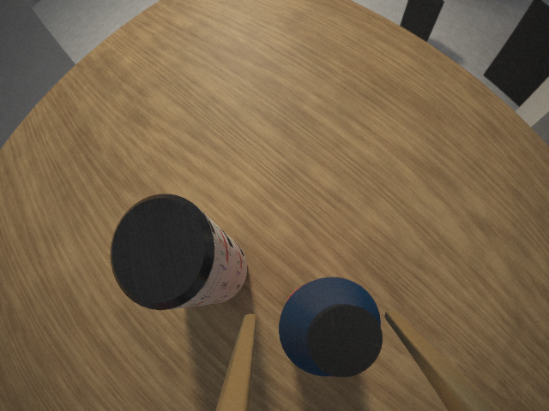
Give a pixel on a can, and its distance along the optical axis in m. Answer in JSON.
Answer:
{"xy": [174, 255], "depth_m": 0.141}

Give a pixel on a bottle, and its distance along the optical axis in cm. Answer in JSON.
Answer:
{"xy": [334, 331], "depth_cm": 10.2}

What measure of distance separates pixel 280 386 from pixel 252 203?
0.582 feet

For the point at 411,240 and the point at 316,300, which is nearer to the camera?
the point at 316,300

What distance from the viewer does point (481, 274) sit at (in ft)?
0.781

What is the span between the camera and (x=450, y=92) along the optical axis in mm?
306

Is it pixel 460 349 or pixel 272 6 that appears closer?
pixel 460 349

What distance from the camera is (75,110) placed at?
0.336m

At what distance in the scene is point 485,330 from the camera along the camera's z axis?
0.220 m

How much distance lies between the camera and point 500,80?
1190 mm

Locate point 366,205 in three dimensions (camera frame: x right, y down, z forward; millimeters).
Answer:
(90, 0, 268)

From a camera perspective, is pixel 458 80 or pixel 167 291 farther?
pixel 458 80

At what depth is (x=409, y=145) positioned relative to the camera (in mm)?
285

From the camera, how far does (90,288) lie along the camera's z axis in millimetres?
258

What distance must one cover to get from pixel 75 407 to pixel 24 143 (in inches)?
15.70

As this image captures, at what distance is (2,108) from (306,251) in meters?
1.373

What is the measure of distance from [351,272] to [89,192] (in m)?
0.306

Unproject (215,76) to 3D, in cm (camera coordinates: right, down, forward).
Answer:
(-7.4, -16.3, 32.9)

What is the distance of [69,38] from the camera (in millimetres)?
1637
